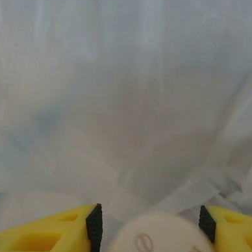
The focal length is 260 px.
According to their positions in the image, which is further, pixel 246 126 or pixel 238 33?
pixel 246 126

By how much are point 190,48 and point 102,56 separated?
0.051m

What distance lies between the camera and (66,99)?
145mm

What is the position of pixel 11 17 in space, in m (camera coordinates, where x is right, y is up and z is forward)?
(-0.043, 0.041, 0.099)

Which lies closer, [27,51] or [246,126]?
[27,51]

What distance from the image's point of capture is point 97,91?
0.519ft

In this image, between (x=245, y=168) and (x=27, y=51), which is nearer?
(x=27, y=51)

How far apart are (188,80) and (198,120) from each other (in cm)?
4.8

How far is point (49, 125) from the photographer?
0.474 ft

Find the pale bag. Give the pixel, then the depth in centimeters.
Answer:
[148,86], 16.8 centimeters

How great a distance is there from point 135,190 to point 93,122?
11.3 cm

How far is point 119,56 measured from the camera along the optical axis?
142 millimetres

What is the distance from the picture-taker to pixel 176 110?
0.193 m

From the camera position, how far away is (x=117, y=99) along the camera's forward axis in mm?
173

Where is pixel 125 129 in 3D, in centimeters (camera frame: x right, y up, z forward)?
(0.0, -0.2, 20.3)

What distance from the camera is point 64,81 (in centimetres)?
13.5

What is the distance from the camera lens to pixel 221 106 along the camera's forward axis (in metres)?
0.183

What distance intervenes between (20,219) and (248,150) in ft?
0.580
